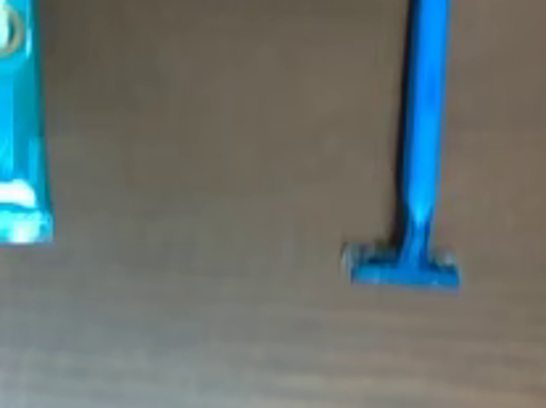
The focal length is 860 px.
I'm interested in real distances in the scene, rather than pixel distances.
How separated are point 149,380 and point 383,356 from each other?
8.7 centimetres

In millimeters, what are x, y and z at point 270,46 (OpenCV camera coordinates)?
(-2, -56, 306)

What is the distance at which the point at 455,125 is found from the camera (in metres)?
0.323

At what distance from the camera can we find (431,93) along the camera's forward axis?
305mm

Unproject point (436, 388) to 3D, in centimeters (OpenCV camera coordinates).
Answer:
(6.0, 6.9, 32.3)

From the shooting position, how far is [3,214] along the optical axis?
0.909 feet

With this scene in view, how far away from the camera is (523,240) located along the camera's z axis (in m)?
0.330

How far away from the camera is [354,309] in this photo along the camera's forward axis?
31.5 centimetres

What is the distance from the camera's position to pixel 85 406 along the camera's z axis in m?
0.293

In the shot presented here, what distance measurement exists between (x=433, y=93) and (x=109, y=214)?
4.74 inches

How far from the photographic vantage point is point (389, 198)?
31.8 centimetres

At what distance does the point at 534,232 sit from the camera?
0.331 m

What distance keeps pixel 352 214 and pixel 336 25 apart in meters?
0.068

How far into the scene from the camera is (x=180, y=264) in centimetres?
30.0

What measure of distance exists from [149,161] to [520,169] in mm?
140

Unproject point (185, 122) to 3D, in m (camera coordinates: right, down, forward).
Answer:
(-0.031, -0.028, 0.300)

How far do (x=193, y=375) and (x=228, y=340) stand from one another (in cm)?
1.7

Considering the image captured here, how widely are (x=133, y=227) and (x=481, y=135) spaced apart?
133 millimetres
